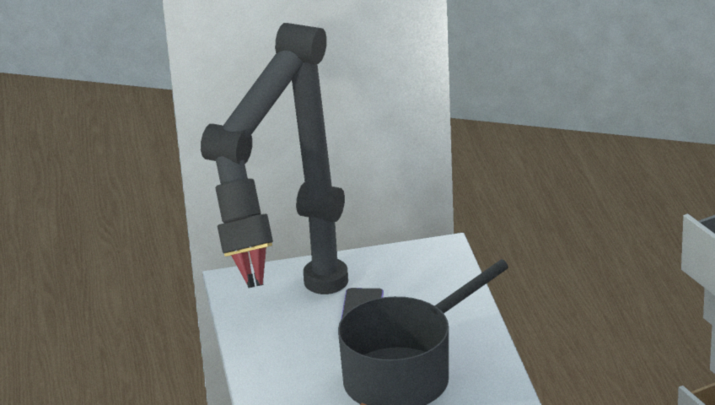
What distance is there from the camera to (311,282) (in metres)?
3.929

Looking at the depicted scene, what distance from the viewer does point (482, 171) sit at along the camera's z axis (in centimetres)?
610.7

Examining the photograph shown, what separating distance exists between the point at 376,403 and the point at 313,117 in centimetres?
54.3

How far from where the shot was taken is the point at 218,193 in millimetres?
3653

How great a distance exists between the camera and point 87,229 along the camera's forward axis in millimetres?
5943

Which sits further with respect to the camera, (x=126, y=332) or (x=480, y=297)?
(x=126, y=332)

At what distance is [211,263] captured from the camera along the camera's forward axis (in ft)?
13.763

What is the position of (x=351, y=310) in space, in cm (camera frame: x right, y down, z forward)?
(-1.2, 19.8, 368.4)

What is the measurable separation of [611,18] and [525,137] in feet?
1.565

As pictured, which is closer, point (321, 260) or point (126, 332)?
point (321, 260)

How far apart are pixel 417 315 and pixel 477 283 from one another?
125 mm

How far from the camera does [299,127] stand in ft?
12.313

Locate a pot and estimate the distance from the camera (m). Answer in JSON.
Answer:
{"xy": [399, 339], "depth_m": 3.759}

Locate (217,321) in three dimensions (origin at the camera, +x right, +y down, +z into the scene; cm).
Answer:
(-26.8, 22.9, 387.6)

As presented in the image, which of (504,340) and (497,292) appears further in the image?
(497,292)

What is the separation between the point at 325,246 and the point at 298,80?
379 mm

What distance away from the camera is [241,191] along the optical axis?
11.934 feet

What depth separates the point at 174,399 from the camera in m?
5.211
